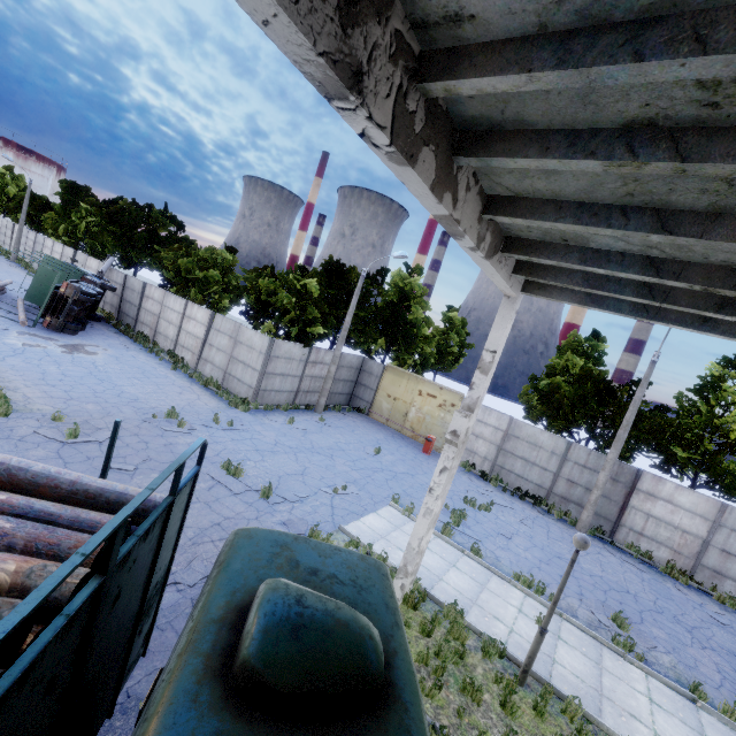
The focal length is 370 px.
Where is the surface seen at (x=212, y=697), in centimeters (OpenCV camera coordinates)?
(-90, 191, 213)

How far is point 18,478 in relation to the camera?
3.50 metres

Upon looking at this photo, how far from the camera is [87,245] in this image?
133 feet

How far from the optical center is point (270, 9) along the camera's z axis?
7.16 feet

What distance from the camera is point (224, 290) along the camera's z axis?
26.0 m

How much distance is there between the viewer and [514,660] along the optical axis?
320 inches

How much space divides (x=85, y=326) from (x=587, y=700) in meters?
28.0

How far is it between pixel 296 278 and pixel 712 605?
23549 millimetres

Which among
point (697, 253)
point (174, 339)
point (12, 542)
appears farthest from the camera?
point (174, 339)

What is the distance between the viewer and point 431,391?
2306 cm

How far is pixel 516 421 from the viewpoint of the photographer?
20062 millimetres

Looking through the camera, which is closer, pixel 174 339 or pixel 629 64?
pixel 629 64

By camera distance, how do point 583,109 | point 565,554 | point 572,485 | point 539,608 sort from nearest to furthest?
point 583,109 < point 539,608 < point 565,554 < point 572,485

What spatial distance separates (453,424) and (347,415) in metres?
16.0

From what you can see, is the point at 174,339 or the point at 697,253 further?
the point at 174,339

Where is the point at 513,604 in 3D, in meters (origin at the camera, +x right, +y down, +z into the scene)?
(4.04, 6.56, 10.22)

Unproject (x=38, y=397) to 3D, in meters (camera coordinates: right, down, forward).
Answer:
(-11.37, 1.01, 12.70)

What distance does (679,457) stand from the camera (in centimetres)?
1828

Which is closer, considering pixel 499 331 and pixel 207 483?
pixel 499 331

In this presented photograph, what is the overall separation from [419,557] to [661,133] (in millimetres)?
8636

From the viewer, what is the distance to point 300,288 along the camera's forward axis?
21719 millimetres

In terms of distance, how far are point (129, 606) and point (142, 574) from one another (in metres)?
0.26

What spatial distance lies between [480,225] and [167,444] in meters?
12.0
